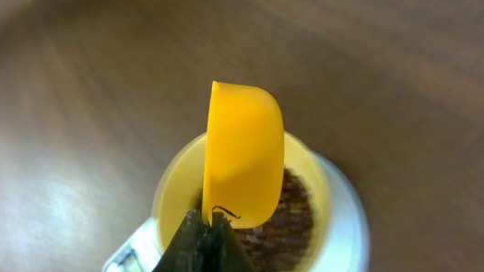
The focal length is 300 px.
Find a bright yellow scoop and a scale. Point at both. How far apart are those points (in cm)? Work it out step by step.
Bright yellow scoop: pixel (243, 171), depth ≈ 10.8 cm
Scale: pixel (339, 267), depth ≈ 19.7 cm
Offset across the image ≈ 10.9 cm
Depth offset = 19.7 - 10.8 = 8.9 cm
Distance = √(offset across the image² + depth offset²) = √(10.9² + 8.9²) = 14.1 cm
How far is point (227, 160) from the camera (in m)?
0.11
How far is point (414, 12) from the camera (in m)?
0.31
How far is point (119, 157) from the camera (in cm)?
37.2
